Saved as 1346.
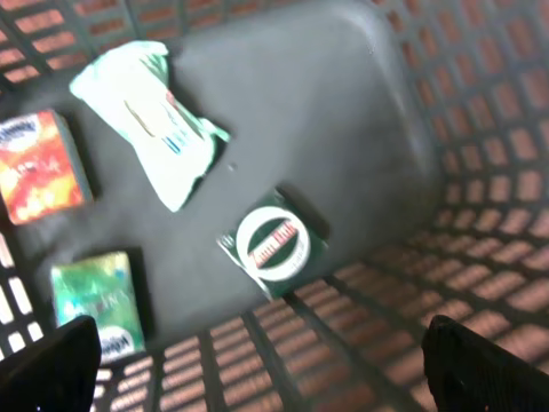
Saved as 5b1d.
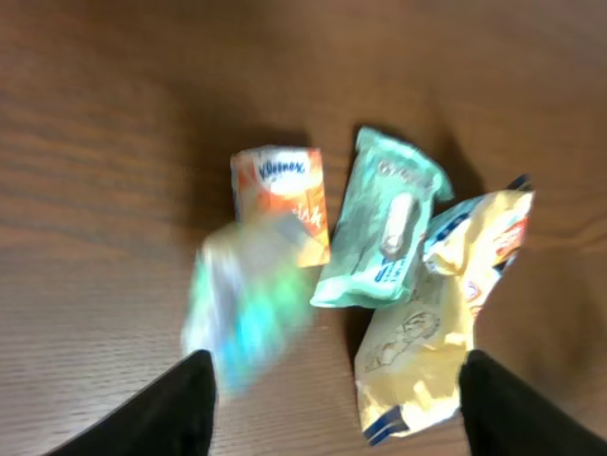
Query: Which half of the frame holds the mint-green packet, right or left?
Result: Right.
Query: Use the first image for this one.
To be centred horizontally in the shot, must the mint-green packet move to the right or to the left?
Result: Right.
